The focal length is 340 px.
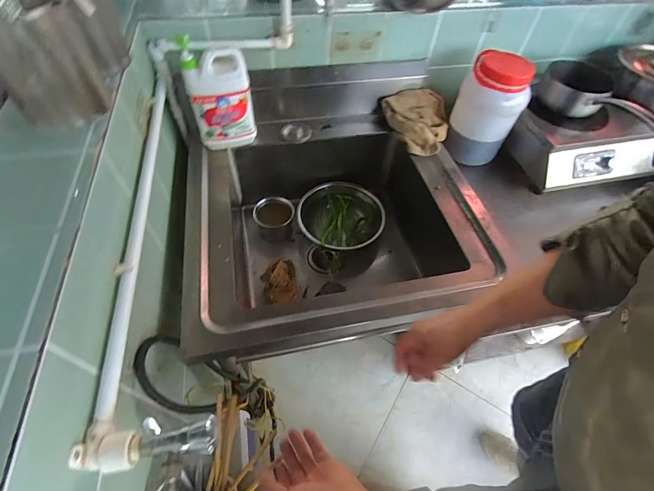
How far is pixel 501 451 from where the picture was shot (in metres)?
1.209

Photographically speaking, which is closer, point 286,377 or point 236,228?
point 236,228

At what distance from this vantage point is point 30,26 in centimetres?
42.7

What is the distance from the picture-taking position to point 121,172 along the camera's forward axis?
0.551m

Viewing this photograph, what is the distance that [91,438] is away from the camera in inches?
14.51

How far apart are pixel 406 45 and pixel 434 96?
165 millimetres

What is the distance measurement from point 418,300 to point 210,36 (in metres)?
0.765

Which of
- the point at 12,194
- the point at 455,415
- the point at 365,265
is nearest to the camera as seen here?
the point at 12,194

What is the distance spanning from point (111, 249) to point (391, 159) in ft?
2.617

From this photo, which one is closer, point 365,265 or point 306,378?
point 365,265

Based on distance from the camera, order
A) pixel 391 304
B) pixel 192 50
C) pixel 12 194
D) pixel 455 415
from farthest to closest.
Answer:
pixel 455 415, pixel 192 50, pixel 391 304, pixel 12 194

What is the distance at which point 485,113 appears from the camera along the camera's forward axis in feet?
3.026

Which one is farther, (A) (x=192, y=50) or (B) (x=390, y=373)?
(B) (x=390, y=373)

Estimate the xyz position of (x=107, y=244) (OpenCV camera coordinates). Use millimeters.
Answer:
(-310, -2, 477)

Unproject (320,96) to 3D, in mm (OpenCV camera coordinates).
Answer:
(-18, -423, 962)

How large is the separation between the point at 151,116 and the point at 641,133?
1.234m

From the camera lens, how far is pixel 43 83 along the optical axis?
47.7 centimetres

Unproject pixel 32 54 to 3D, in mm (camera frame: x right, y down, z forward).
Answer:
(-390, -253, 449)

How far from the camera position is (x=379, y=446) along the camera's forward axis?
124.7cm

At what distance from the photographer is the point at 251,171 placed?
3.465ft

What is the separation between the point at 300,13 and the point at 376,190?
1.746 ft

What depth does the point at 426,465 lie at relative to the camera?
1215 millimetres

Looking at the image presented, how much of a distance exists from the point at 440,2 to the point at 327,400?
4.408ft
